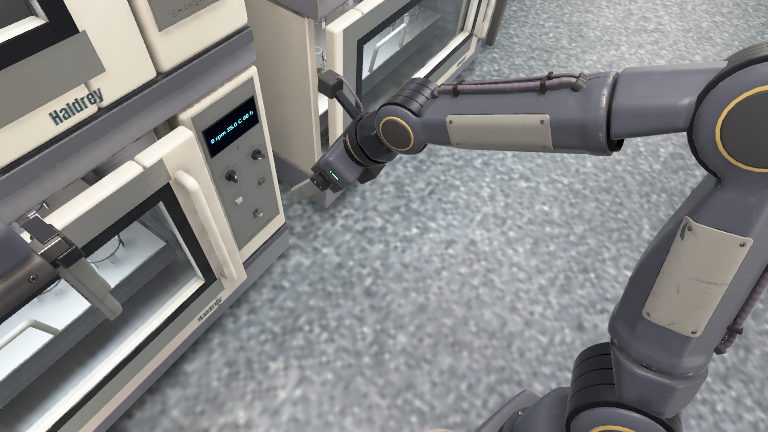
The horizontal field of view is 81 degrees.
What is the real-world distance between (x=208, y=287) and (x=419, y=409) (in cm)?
67.9

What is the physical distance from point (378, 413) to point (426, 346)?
0.25m

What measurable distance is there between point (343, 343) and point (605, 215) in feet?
3.70

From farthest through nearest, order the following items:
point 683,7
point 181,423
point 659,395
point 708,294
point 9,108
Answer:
point 683,7, point 181,423, point 9,108, point 659,395, point 708,294

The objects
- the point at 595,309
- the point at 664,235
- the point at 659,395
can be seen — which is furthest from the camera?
the point at 595,309

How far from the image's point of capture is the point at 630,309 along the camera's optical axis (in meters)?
0.42

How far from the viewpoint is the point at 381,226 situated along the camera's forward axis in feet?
5.38

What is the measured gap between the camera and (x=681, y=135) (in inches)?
80.87

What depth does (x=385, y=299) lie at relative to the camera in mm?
1472

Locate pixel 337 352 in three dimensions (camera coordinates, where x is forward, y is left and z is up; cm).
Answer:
(136.0, 14.1, -41.5)

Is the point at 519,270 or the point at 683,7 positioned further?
the point at 683,7

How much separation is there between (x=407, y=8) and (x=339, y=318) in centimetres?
94.9

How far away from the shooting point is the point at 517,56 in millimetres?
2315

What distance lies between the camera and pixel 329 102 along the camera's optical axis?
1223 mm

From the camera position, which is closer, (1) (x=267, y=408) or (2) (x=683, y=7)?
(1) (x=267, y=408)

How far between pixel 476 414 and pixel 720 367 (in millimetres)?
821

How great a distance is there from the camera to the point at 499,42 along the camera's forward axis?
2.38 meters

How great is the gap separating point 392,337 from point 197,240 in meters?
0.68

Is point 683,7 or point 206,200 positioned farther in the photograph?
point 683,7

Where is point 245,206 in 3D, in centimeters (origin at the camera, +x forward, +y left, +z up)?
(116.8, 36.2, 2.5)

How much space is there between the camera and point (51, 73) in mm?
607

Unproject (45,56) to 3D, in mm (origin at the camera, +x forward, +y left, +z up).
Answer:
(590, 446, 210)

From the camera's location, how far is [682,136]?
2051 millimetres
